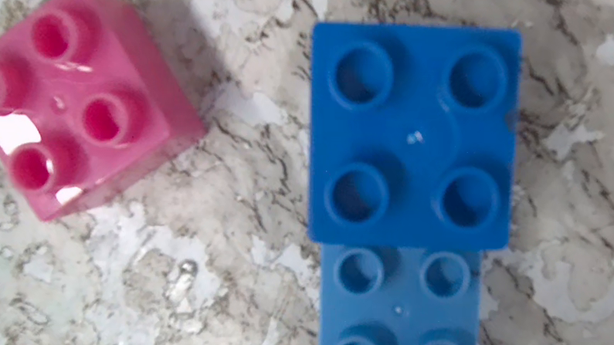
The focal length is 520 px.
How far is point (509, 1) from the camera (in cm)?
11.4
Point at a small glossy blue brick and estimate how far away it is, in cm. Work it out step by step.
Pixel: (410, 89)
Edges: (311, 133), (514, 140)
Apparent size = sqrt((514 - 311)^2 + (140 - 133)^2) = 203 px
Real size: about 3.0 cm
Distance from the camera = focal length * real size / apparent size = 520 * 3.0 / 203 = 7.7 cm
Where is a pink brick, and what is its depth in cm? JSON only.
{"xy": [76, 101], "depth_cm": 9.9}
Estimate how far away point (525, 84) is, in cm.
11.6
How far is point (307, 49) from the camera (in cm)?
11.6
